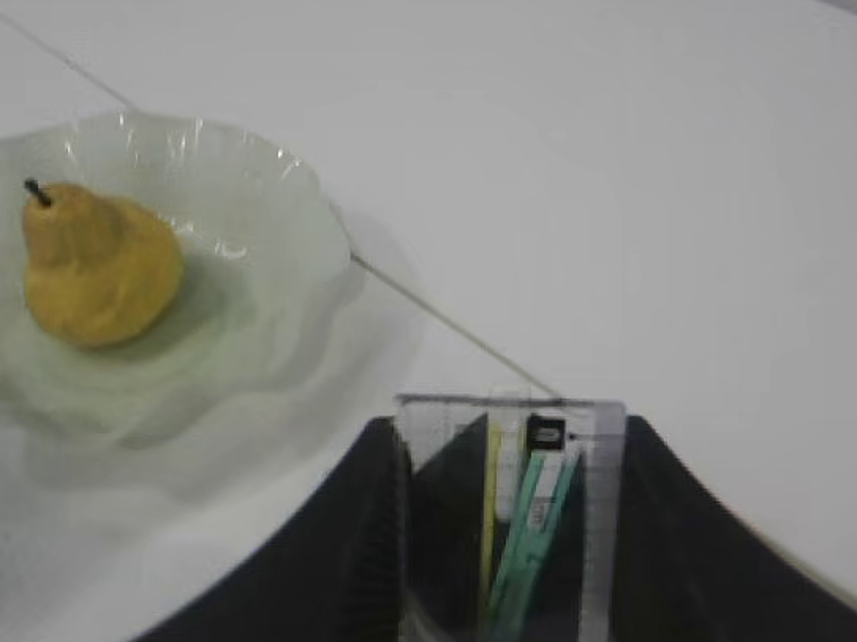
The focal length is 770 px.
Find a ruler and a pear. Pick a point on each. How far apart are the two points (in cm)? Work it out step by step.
Ruler: pixel (509, 528), depth ≈ 10.8 cm
Pear: pixel (94, 263), depth ≈ 36.4 cm
Offset across the image ≈ 19.7 cm
Depth offset = 36.4 − 10.8 = 25.6 cm
Distance = √(offset across the image² + depth offset²) = √(19.7² + 25.6²) = 32.3 cm
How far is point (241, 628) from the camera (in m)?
0.067
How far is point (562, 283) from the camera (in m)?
0.472
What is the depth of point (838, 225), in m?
0.541
